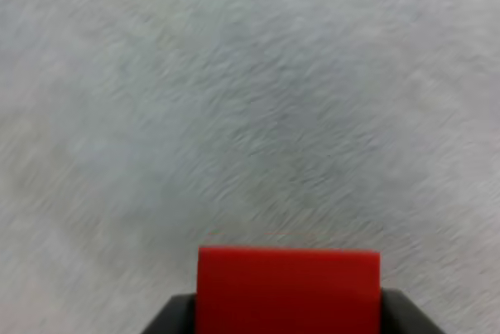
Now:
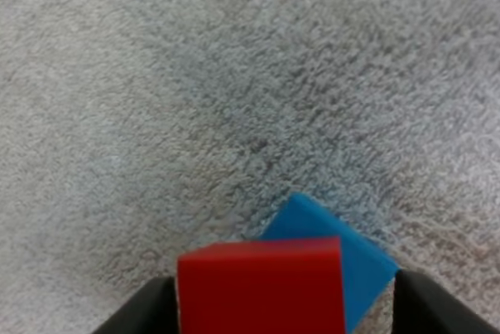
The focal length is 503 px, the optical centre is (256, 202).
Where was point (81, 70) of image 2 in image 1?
[10, 311]
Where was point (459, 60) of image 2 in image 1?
hidden
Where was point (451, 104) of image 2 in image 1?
out of view
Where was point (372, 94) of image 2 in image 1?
hidden
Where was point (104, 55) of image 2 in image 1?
[26, 302]
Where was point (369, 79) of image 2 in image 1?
hidden
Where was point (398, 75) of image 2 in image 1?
hidden
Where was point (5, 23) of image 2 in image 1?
out of view
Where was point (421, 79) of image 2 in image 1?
hidden
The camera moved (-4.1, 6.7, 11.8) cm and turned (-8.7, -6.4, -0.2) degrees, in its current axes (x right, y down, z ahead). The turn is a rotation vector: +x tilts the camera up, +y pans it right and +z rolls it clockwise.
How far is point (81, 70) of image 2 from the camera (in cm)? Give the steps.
Same point in image 1: (10, 311)
Lens distortion: small
With the camera's turn undone = (10, 311) rotated by (8.7, 6.4, 0.2) degrees = (80, 229)
Parallax in y = 229 − 70 = 159 px
Pixels from centre = 229 − 202 = 27 px
Depth = (focal length × move down − pixels from centre × move ahead) ÷ parallax = (503 × 6.7 − 27 × 11.8) ÷ 159 = (3370.1 − 318.6) ÷ 159 = 3051.5 ÷ 159 = 19.2 cm
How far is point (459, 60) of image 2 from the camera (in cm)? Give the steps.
Same point in image 1: hidden, so can't triangulate
Estimated depth ≈ 17.7 cm
